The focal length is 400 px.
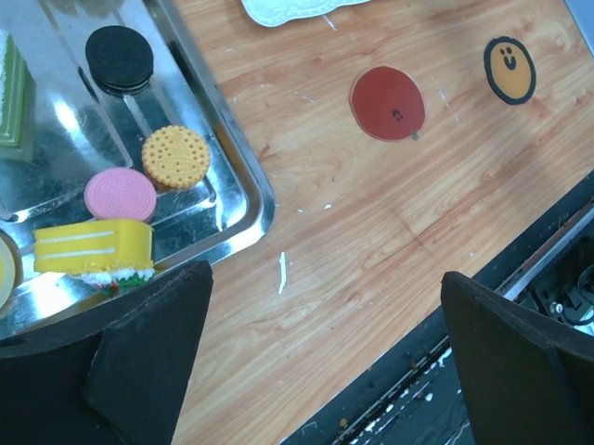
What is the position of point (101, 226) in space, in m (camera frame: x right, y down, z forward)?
(-0.121, 0.003, 0.258)

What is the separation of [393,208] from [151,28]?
10.12 inches

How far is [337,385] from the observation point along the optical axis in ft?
1.080

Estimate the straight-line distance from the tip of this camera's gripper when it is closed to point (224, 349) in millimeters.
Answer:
187

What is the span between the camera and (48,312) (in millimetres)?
275

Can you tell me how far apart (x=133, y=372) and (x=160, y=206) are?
0.754 ft

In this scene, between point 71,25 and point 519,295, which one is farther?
point 519,295

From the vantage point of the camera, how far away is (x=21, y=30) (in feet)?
0.982

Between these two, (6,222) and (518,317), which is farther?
(6,222)

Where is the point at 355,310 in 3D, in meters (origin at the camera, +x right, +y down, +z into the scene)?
(0.051, 0.076, 0.346)

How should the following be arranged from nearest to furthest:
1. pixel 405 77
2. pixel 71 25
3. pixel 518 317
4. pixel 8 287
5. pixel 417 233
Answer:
pixel 518 317 → pixel 8 287 → pixel 71 25 → pixel 417 233 → pixel 405 77

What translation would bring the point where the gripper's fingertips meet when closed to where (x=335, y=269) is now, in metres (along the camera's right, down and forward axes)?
(0.023, 0.021, 0.198)

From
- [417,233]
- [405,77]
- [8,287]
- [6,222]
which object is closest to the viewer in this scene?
[8,287]

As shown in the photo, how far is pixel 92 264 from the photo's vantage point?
25.6 cm

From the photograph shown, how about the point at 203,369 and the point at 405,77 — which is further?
the point at 405,77

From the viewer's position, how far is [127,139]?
0.310 m

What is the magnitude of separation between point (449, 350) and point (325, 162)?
214 mm

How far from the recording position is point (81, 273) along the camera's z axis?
0.862 feet

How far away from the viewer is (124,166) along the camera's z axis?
12.04 inches

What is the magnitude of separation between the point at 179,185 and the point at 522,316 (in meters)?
0.261

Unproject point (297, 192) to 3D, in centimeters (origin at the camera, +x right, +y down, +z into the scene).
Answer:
(0.1, -2.6, 34.8)

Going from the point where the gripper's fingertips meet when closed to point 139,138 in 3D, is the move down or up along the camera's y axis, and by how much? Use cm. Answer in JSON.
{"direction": "up", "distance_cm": 8.4}

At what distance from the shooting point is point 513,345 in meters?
0.087

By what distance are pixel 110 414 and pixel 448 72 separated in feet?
1.488

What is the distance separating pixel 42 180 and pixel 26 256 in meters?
0.053

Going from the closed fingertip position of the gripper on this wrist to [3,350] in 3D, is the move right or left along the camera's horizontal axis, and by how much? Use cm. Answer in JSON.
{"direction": "left", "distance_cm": 5.9}

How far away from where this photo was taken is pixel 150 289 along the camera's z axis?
0.379ft
